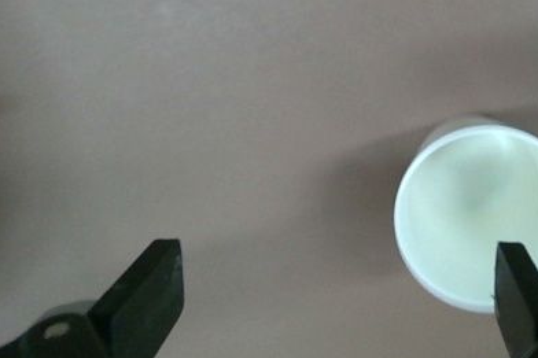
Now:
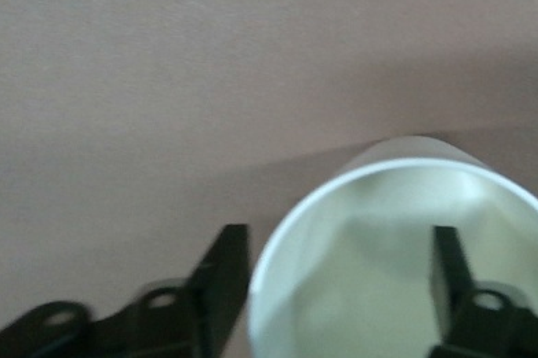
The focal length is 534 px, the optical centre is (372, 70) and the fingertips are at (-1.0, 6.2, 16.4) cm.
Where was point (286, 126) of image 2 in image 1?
[373, 118]
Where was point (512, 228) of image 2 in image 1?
[534, 174]
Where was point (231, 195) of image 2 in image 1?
[340, 176]
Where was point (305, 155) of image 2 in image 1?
[388, 137]
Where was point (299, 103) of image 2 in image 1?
[381, 98]
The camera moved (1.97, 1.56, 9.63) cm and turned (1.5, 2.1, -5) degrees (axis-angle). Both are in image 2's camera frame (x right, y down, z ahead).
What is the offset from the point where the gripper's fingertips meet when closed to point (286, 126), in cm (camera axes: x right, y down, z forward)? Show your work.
Match in image 1: (373, 118)
Lens distortion: small
With the camera's turn undone = (373, 118) rotated by (-1.5, -2.1, 5) degrees = (349, 131)
Disparity in x = 349 − 286 = 63 px
Pixels from centre = 349 − 372 = -23 px
Depth = (focal length × move right − pixels from centre × move ahead) ÷ disparity = (534 × 1.97 − (-23) × 9.63) ÷ 63 = (1051.98 − (-221.49)) ÷ 63 = 1273.47 ÷ 63 = 20.2 cm
Right of the camera = (x − centre x) × depth ÷ focal length = (286 − 372) × 20.2 ÷ 534 = -3.3 cm
Down from the camera = (y − centre y) × depth ÷ focal length = (126 − 70) × 20.2 ÷ 534 = 2.1 cm
Offset = (right, down, depth) − fingertips = (-3.3, 2.1, 20.2) − (-1.0, 6.2, 16.4) = (-2.3, -4.1, 3.8) cm
Between the fingers? no
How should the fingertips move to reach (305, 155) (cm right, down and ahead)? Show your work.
Match in image 1: (388, 137)
Lens distortion: small
With the camera's turn undone = (388, 137) rotated by (-1.5, -2.1, 5) degrees = (362, 152)
Disparity in x = 362 − 305 = 57 px
Pixels from centre = 362 − 372 = -10 px
Depth = (focal length × move right − pixels from centre × move ahead) ÷ disparity = (534 × 1.97 − (-10) × 9.63) ÷ 57 = (1051.98 − (-96.3)) ÷ 57 = 1148.28 ÷ 57 = 20.1 cm
Right of the camera = (x − centre x) × depth ÷ focal length = (305 − 372) × 20.1 ÷ 534 = -2.5 cm
Down from the camera = (y − centre y) × depth ÷ focal length = (155 − 70) × 20.1 ÷ 534 = 3.2 cm
Offset = (right, down, depth) − fingertips = (-2.5, 3.2, 20.1) − (-1.0, 6.2, 16.4) = (-1.5, -3.0, 3.7) cm
Between the fingers? no
